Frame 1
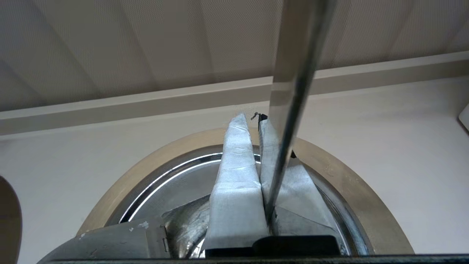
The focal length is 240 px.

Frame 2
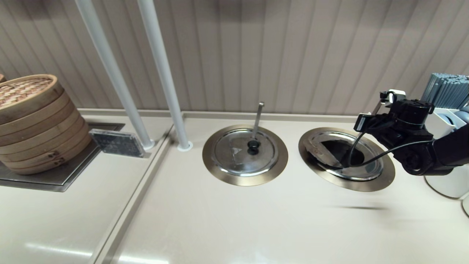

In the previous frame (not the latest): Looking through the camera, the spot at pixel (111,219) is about 21.8 cm away.
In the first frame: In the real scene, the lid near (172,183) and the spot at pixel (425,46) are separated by 34.6 cm, point to point.
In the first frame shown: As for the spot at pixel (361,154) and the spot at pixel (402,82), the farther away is the spot at pixel (402,82).
